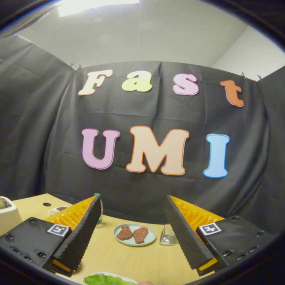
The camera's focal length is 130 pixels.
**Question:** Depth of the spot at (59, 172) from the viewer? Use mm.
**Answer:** Roughly 816 mm

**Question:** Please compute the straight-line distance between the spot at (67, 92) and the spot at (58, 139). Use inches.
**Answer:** Roughly 20.3 in

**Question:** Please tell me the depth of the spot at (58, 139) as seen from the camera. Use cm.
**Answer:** Roughly 86.0 cm

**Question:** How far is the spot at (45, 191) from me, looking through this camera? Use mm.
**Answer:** Roughly 774 mm

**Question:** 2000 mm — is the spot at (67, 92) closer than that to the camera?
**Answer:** Yes

